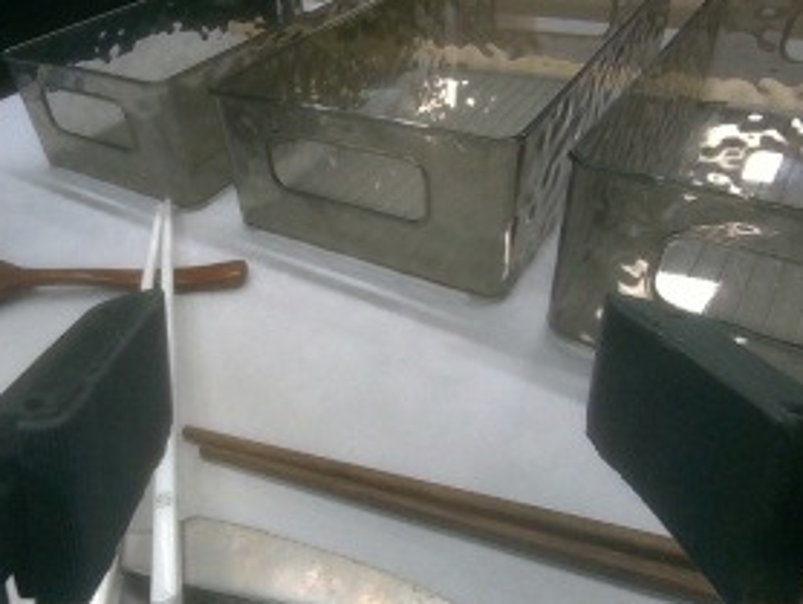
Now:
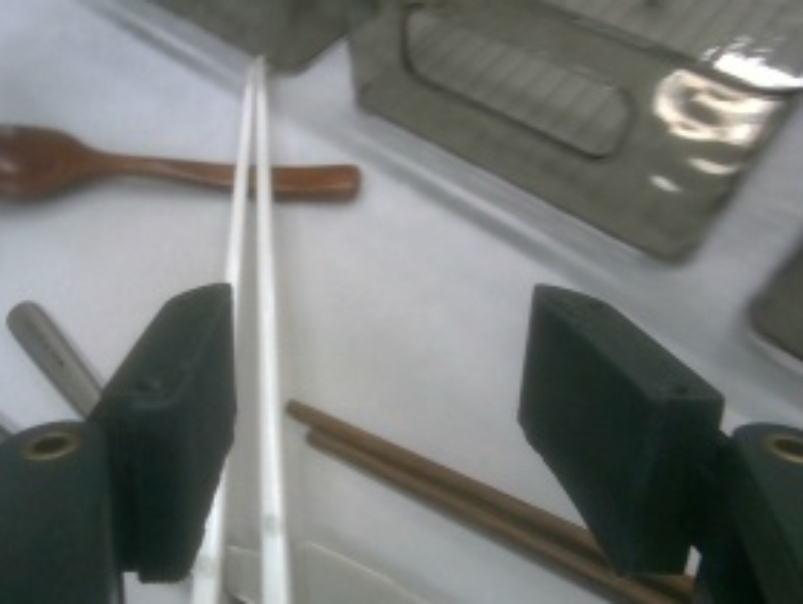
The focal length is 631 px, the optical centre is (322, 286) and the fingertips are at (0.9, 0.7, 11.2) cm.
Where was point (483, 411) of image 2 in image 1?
[352, 416]
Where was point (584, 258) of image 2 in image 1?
[427, 305]
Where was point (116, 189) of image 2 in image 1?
[41, 298]
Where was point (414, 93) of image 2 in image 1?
[285, 204]
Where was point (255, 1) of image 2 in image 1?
[161, 156]
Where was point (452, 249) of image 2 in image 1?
[322, 311]
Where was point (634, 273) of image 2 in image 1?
[465, 310]
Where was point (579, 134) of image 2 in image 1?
[402, 208]
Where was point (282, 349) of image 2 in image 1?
[180, 391]
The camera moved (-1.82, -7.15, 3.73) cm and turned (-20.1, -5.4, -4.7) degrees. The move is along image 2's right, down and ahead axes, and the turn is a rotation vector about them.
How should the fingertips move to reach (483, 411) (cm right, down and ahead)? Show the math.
Same point in image 1: (352, 416)
Lens distortion: small
Without the rotation = (352, 416) rotated by (20.1, 5.4, 4.7) degrees = (410, 197)
Parallax in y = 197 - 411 = -214 px
Pixels from centre = 197 - 286 = -89 px
Depth = (focal length * move down - pixels from centre * move ahead) / parallax = (631 * (-7.15) - (-89) * 3.73) / (-214) = (-4511.65 - (-331.97)) / (-214) = -4179.68 / (-214) = 19.5 cm
Right of the camera = (x - centre x) * depth / focal length = (483 - 322) * 19.5 / 631 = 5.0 cm
Down from the camera = (y - centre y) * depth / focal length = (411 - 286) * 19.5 / 631 = 3.9 cm
From the fingertips = (right, down, depth) - fingertips = (5.0, 3.9, 19.5) - (0.9, 0.7, 11.2) = (4.1, 3.2, 8.3) cm
Between the fingers? no
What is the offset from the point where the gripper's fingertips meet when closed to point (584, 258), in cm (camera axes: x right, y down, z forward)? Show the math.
Same point in image 1: (427, 305)
Lens distortion: small
Without the rotation = (427, 305) rotated by (20.1, 5.4, 4.7) degrees = (504, 87)
Parallax in y = 87 - 258 = -171 px
Pixels from centre = 87 - 286 = -199 px
Depth = (focal length * move down - pixels from centre * move ahead) / parallax = (631 * (-7.15) - (-199) * 3.73) / (-171) = (-4511.65 - (-742.27)) / (-171) = -3769.38 / (-171) = 22.0 cm
Right of the camera = (x - centre x) * depth / focal length = (584 - 322) * 22.0 / 631 = 9.1 cm
Down from the camera = (y - centre y) * depth / focal length = (258 - 286) * 22.0 / 631 = -1.0 cm
From the fingertips = (right, down, depth) - fingertips = (9.1, -1.0, 22.0) - (0.9, 0.7, 11.2) = (8.2, -1.7, 10.8) cm
Between the fingers? no
